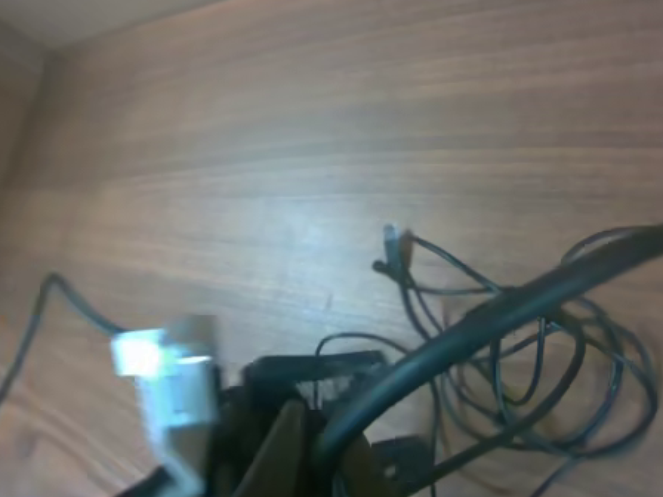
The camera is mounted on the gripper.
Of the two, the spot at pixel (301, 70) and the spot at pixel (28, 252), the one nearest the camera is the spot at pixel (301, 70).
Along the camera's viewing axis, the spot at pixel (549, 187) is 14.3 inches out.
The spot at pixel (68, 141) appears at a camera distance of 29.7 inches.
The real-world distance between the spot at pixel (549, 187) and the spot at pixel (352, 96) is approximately 8.4 inches.
